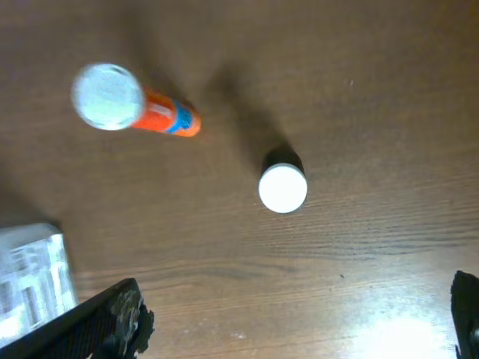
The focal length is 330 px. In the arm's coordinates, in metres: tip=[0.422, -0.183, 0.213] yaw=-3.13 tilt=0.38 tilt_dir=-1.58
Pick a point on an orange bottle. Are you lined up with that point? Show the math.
Orange bottle: pixel (139, 105)
Where the gripper would land: (282, 204)
Error right in the image ≈ -0.079 m
Error up in the image ≈ 0.071 m
Image right, in the arm's axes = (cos(yaw), sin(yaw)) = (cos(-3.13), sin(-3.13)) = (-1.000, -0.012)
Image up, in the arm's axes = (-sin(yaw), cos(yaw)) = (0.012, -1.000)
Move = error right × image right + error up × image up = -0.079 × (-1.000, -0.012) + 0.071 × (0.012, -1.000) = (0.080, -0.070) m
New position = tip + move = (0.422, -0.183) + (0.080, -0.070) = (0.502, -0.253) m
Distance to move = √(0.080² + (-0.070)²) = 0.106 m
Lined up (within 0.02 m)? 0.106 ≥ 0.02, so no
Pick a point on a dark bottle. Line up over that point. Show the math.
Dark bottle: pixel (283, 186)
Where the gripper would land: (282, 204)
Error right in the image ≈ 0.000 m
Error up in the image ≈ 0.025 m
Image right, in the arm's axes = (cos(yaw), sin(yaw)) = (cos(-3.13), sin(-3.13)) = (-1.000, -0.012)
Image up, in the arm's axes = (-sin(yaw), cos(yaw)) = (0.012, -1.000)
Move = error right × image right + error up × image up = 0.000 × (-1.000, -0.012) + 0.025 × (0.012, -1.000) = (0.000, -0.025) m
New position = tip + move = (0.422, -0.183) + (0.000, -0.025) = (0.422, -0.208) m
Distance to move = √(0.000² + (-0.025)²) = 0.025 m
Lined up already (within 0.02 m)? 0.025 ≥ 0.02, so no
